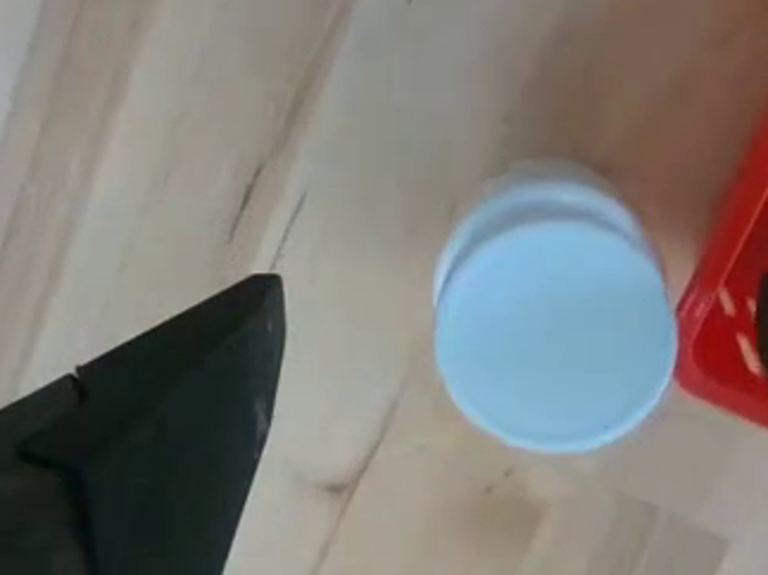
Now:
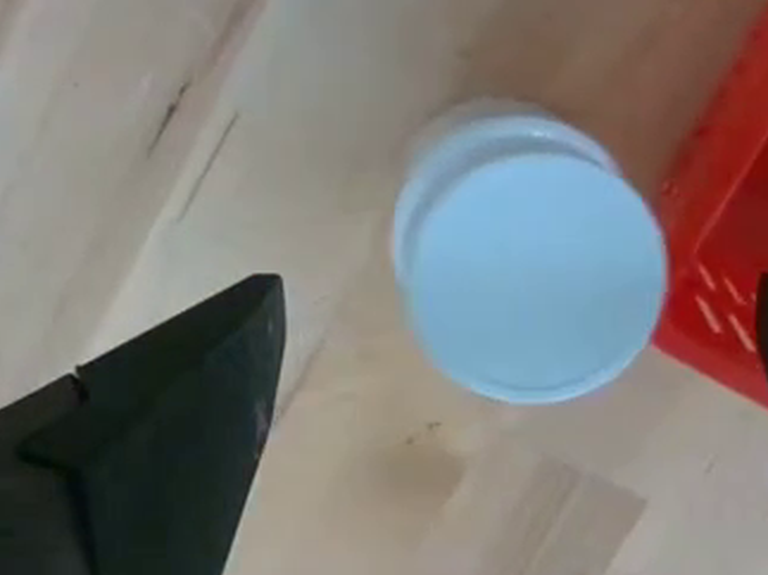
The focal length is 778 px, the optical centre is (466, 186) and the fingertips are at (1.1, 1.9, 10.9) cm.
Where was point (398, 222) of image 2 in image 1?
[436, 286]
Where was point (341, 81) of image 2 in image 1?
[395, 156]
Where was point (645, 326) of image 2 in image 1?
[663, 372]
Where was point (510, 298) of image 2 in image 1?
[531, 355]
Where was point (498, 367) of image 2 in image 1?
[526, 420]
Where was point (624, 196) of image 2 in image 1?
[628, 253]
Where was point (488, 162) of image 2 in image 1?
[507, 229]
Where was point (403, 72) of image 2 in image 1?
[450, 143]
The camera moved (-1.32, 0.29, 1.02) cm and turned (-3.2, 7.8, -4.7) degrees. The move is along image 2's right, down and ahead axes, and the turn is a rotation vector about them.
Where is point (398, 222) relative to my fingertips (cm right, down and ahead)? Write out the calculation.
Match in image 1: (436, 286)
Lens distortion: small
Corrected for the turn = (436, 286) rotated by (3.2, -7.8, 4.7) degrees = (323, 236)
Parallax in x = 323 - 398 = -75 px
Pixels from centre = 323 - 466 = -143 px
Depth = (focal length * move right - pixels from centre * move ahead) / parallax = (778 * (-1.32) - (-143) * 1.02) / (-75) = (-1026.96 - (-145.86)) / (-75) = -881.1 / (-75) = 11.7 cm
Right of the camera = (x - centre x) * depth / focal length = (398 - 466) * 11.7 / 778 = -1.0 cm
Down from the camera = (y - centre y) * depth / focal length = (222 - 186) * 11.7 / 778 = 0.5 cm
Offset = (right, down, depth) - fingertips = (-1.0, 0.5, 11.7) - (1.1, 1.9, 10.9) = (-2.1, -1.4, 0.8) cm
Between the fingers? maybe
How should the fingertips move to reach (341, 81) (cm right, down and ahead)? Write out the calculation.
Match in image 1: (395, 156)
Lens distortion: small
Corrected for the turn = (395, 156) rotated by (3.2, -7.8, 4.7) degrees = (290, 101)
Parallax in x = 290 - 341 = -51 px
Pixels from centre = 290 - 466 = -176 px
Depth = (focal length * move right - pixels from centre * move ahead) / parallax = (778 * (-1.32) - (-176) * 1.02) / (-51) = (-1026.96 - (-179.52)) / (-51) = -847.44 / (-51) = 16.6 cm
Right of the camera = (x - centre x) * depth / focal length = (341 - 466) * 16.6 / 778 = -2.7 cm
Down from the camera = (y - centre y) * depth / focal length = (81 - 186) * 16.6 / 778 = -2.2 cm
Offset = (right, down, depth) - fingertips = (-2.7, -2.2, 16.6) - (1.1, 1.9, 10.9) = (-3.8, -4.1, 5.7) cm
Between the fingers? no
